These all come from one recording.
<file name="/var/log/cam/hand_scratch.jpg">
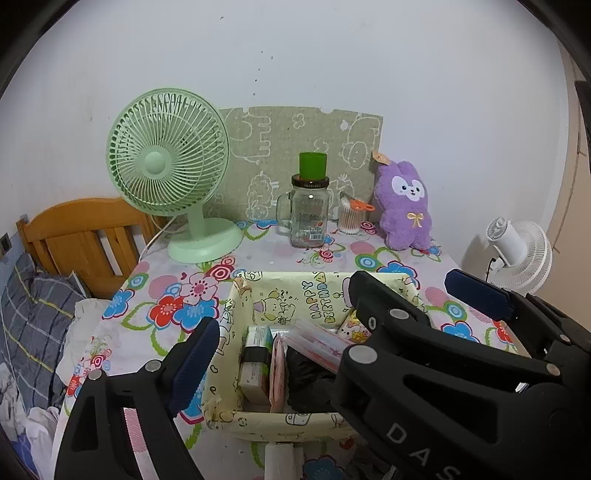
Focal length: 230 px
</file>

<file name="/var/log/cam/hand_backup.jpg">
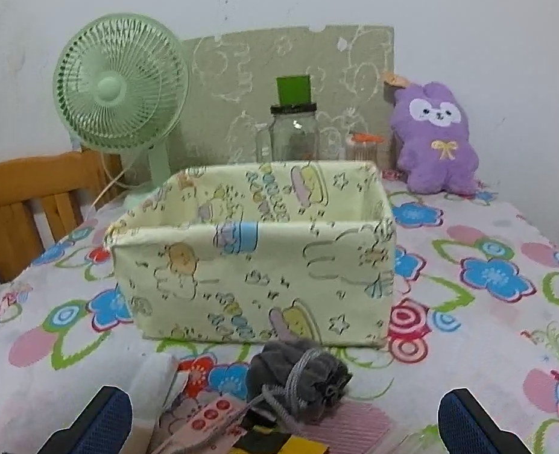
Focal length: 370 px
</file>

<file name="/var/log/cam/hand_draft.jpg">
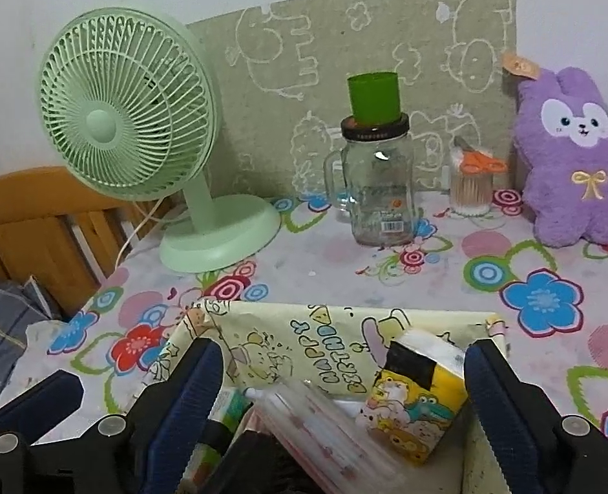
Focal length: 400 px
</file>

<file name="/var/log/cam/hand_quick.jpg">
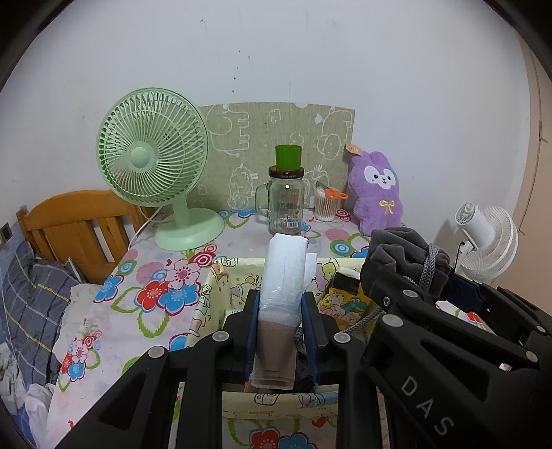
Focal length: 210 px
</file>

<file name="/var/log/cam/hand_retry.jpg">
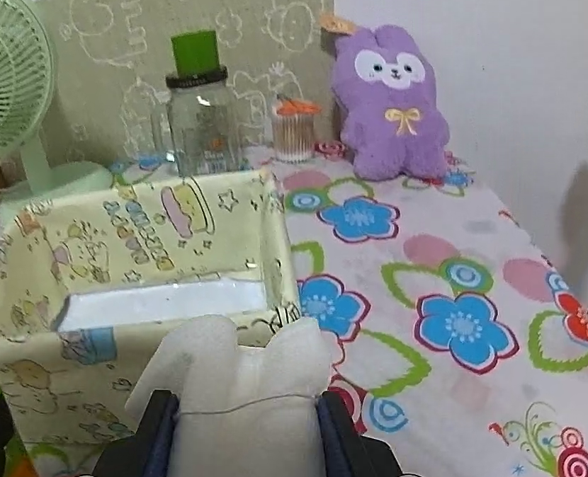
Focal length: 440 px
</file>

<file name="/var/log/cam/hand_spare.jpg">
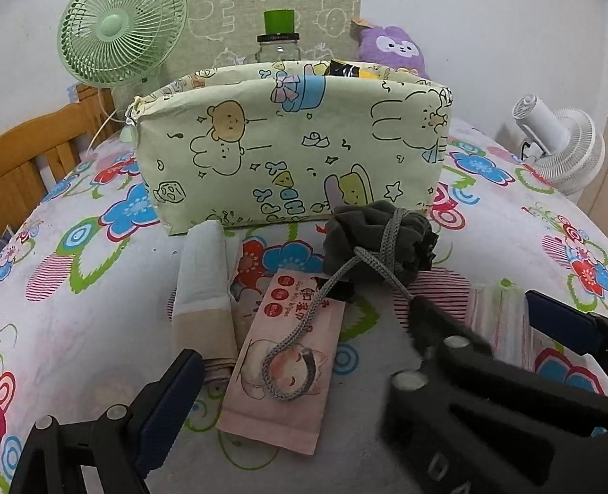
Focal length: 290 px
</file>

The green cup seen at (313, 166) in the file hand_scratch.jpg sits 38.3 centimeters from the camera.
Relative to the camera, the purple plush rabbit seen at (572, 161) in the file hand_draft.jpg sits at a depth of 34.7 centimeters.
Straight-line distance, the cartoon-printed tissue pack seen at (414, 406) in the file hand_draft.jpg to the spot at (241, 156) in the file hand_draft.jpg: 47.7 centimeters.
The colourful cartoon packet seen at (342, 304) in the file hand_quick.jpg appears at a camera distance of 21.7 centimeters.
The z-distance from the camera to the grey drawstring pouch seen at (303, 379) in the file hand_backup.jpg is 18.6 centimeters.
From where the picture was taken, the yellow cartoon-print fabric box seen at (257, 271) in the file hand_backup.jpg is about 23.4 centimeters away.
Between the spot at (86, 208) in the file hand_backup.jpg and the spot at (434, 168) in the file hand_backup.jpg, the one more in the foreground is the spot at (434, 168) in the file hand_backup.jpg.
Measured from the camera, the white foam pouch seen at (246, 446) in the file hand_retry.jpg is 9.7 centimeters away.
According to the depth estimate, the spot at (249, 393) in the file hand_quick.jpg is 11.5 centimeters from the camera.
